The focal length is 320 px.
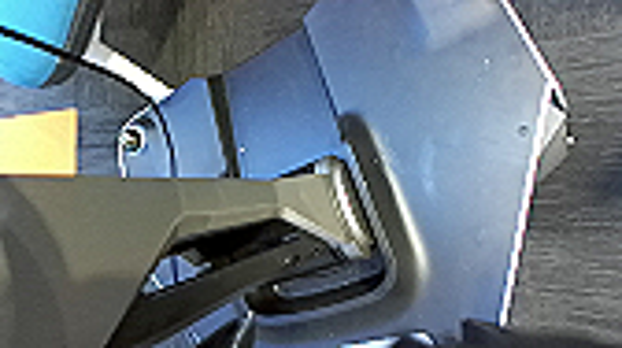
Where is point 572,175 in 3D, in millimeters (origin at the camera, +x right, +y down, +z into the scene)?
(462, -2, 549)

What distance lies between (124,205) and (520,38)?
0.427 m

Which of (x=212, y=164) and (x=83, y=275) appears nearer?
(x=83, y=275)

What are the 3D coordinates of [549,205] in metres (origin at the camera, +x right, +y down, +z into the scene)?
(0.432, 0.050, 0.559)

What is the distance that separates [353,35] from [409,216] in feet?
0.844

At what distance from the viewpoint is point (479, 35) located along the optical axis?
381 mm

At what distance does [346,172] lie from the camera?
0.382 meters

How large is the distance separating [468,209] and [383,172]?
10.5 cm

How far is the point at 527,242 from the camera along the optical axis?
0.571 m

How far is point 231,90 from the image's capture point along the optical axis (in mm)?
575

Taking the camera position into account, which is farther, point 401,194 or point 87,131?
point 87,131

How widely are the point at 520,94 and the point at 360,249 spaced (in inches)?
9.69

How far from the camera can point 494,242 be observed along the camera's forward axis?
13.64 inches

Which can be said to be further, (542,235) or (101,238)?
(542,235)

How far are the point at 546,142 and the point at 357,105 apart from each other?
0.712ft

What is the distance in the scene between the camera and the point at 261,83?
54.9 cm

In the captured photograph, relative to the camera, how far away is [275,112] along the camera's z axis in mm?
520

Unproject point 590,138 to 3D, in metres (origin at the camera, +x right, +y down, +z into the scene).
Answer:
(0.488, -0.065, 0.542)

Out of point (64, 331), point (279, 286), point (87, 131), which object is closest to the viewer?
point (64, 331)

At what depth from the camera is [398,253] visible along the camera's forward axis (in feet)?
1.268

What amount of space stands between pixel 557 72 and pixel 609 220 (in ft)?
0.871

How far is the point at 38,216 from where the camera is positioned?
0.110 meters

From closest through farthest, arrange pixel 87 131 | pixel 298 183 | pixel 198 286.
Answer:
pixel 198 286 → pixel 298 183 → pixel 87 131
